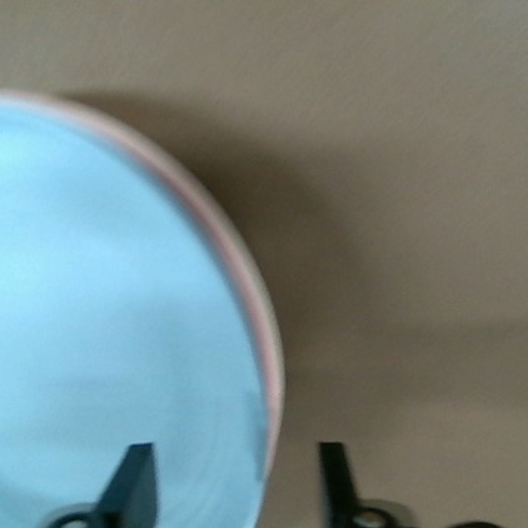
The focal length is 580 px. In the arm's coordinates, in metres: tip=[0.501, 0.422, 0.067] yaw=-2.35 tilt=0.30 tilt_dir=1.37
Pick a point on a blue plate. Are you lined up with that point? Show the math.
Blue plate: pixel (30, 301)
Going straight down, the gripper lands at: (254, 433)
Error right in the picture ≈ -0.092 m
Error up in the picture ≈ 0.030 m
Picture right, in the arm's axes = (cos(yaw), sin(yaw)) = (cos(-2.35), sin(-2.35)) = (-0.703, -0.711)
Picture up, in the arm's axes = (-sin(yaw), cos(yaw)) = (0.711, -0.703)
Move = error right × picture right + error up × picture up = -0.092 × (-0.703, -0.711) + 0.030 × (0.711, -0.703) = (0.086, 0.044) m
Target = tip + move = (0.501, 0.422) + (0.086, 0.044) = (0.587, 0.466) m
Distance to move = √(0.086² + 0.044²) = 0.097 m
Lined up (within 0.02 m)? 0.097 ≥ 0.02, so no
